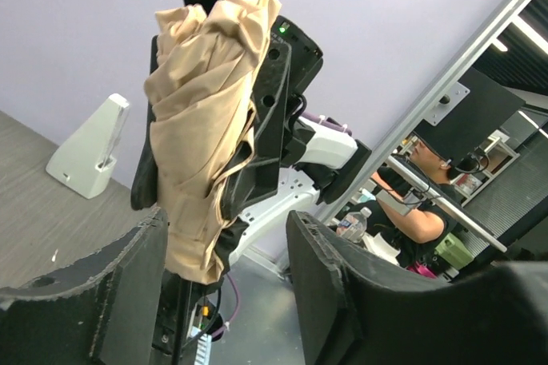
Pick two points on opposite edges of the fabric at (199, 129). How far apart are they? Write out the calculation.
Actual size: about 5.2 cm
Opposite edges: (155, 121), (253, 139)
Apparent size = sqrt((253 - 155)^2 + (139 - 121)^2) = 100 px
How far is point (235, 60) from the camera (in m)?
0.15
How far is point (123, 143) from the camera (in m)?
0.80
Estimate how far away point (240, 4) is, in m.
0.15
